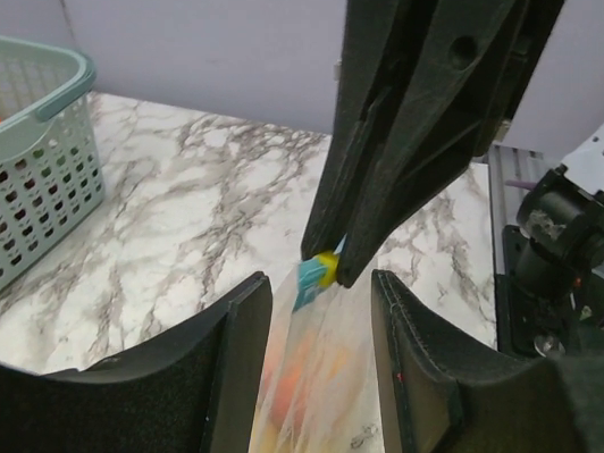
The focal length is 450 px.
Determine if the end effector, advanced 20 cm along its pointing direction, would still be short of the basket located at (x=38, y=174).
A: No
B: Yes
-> B: Yes
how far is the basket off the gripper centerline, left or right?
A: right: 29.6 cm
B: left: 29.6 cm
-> B: left: 29.6 cm
